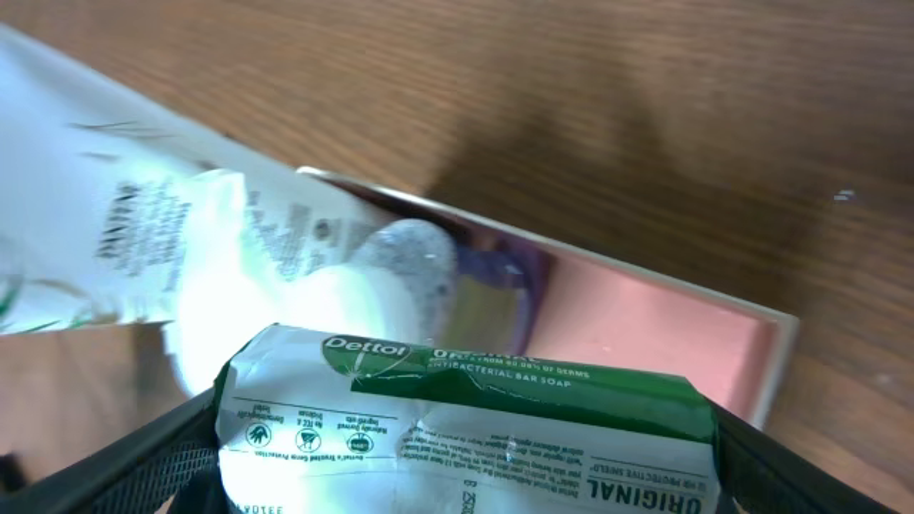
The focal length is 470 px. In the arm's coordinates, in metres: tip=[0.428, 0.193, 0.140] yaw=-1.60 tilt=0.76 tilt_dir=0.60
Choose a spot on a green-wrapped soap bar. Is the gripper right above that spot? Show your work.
Green-wrapped soap bar: at (471, 416)
Where the gripper would land: (451, 425)
Offset right in the picture ≈ 0.014 m
Offset up in the picture ≈ 0.005 m
Picture right, in the arm's axes = (cos(yaw), sin(yaw)) = (cos(-1.60), sin(-1.60)) = (-0.029, -1.000)
Picture up, in the arm's axes = (-sin(yaw), cos(yaw)) = (1.000, -0.029)
Move = offset right × picture right + offset up × picture up = 0.014 × (-0.029, -1.000) + 0.005 × (1.000, -0.029) = (0.005, -0.014) m
Target = tip + move = (0.428, 0.193) + (0.005, -0.014) = (0.433, 0.179) m
Length of the move = √(0.005² + (-0.014)²) = 0.015 m
Lined up (within 0.02 m)? 0.015 < 0.02, so yes
